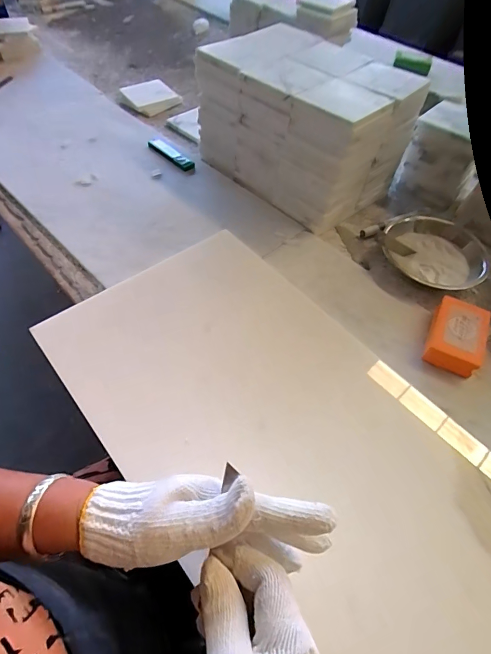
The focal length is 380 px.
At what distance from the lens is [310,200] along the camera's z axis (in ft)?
1.934

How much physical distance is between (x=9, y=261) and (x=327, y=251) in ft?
5.509

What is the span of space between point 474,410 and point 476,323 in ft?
0.355

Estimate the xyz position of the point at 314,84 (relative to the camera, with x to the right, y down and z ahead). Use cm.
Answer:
(9.6, -34.0, 53.8)

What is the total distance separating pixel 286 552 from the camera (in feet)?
1.008

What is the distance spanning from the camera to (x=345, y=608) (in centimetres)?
34.4

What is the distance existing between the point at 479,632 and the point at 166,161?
77.6cm

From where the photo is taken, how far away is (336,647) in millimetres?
323

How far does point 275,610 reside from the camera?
0.756ft

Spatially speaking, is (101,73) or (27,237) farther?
(101,73)

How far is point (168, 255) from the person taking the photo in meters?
0.565

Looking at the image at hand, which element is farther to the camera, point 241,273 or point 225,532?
point 241,273

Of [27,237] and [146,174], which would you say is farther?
[146,174]

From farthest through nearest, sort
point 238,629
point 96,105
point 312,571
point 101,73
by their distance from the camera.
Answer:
point 101,73 → point 96,105 → point 312,571 → point 238,629

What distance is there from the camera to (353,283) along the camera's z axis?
55.7 centimetres

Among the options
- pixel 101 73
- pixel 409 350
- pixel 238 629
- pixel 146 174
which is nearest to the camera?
pixel 238 629

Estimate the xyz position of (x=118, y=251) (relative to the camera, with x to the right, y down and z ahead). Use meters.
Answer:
(-0.190, -0.113, 0.578)

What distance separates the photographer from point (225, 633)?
226mm

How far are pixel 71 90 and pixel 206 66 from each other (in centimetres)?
45.1

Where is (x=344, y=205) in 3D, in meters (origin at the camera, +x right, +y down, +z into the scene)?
(0.159, -0.195, 0.620)

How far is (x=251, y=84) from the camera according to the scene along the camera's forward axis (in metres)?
0.559

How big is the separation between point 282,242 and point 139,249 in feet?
0.720

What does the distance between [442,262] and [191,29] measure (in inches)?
42.14
